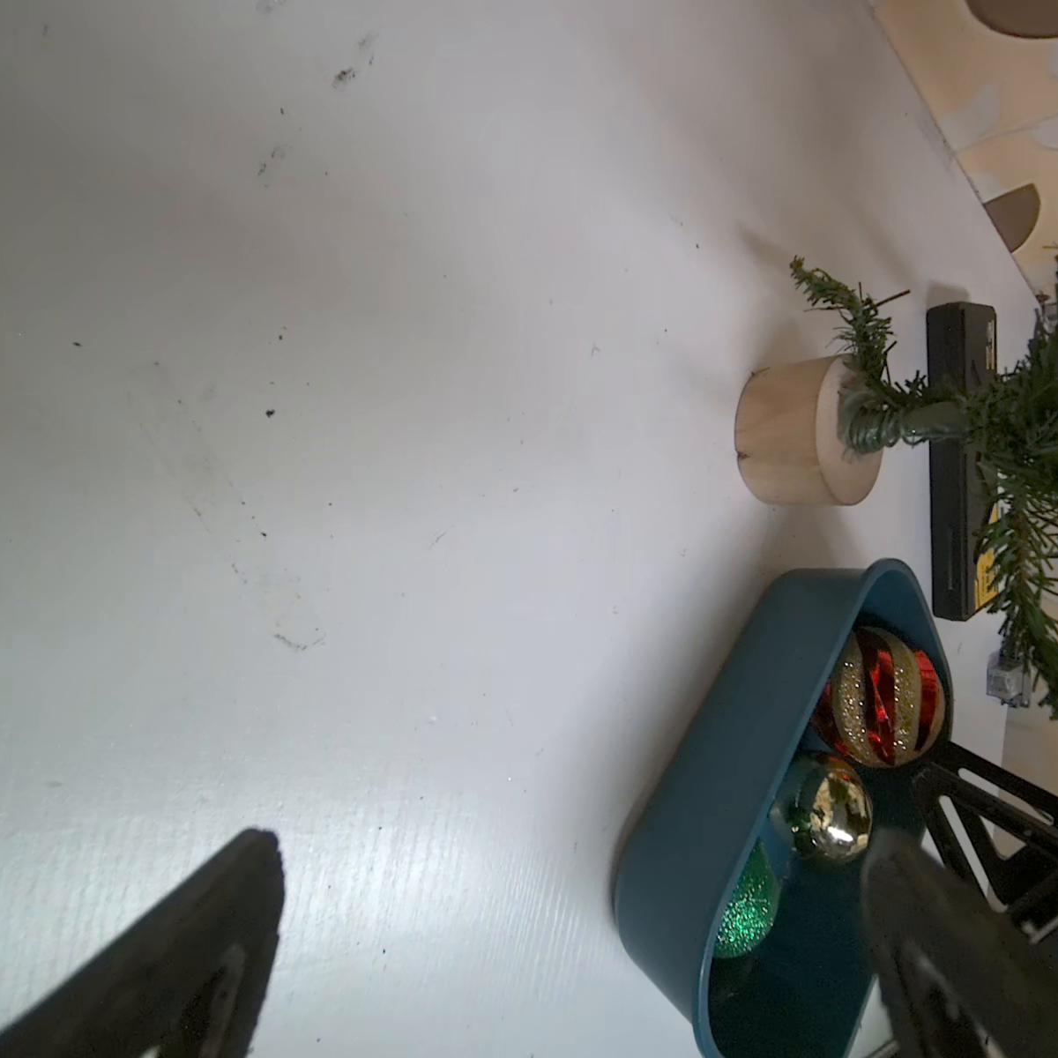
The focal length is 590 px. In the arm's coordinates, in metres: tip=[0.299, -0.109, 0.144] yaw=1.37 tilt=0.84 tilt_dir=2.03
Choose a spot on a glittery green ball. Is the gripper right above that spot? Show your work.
Glittery green ball: at (749, 912)
Spot straight below the gripper: (313, 694)
Offset right in the picture ≈ 0.179 m
Offset up in the picture ≈ -0.116 m
Picture right, in the arm's axes = (cos(yaw), sin(yaw)) = (cos(1.37), sin(1.37)) = (0.199, 0.980)
Picture up, in the arm's axes = (-sin(yaw), cos(yaw)) = (-0.980, 0.199)
Move = offset right × picture right + offset up × picture up = 0.179 × (0.199, 0.980) + (-0.116) × (-0.980, 0.199) = (0.149, 0.152) m
Target = tip + move = (0.299, -0.109) + (0.149, 0.152) = (0.448, 0.043) m
Length of the move = √(0.149² + 0.152²) = 0.213 m
Lined up (within 0.02 m)? 0.213 ≥ 0.02, so no
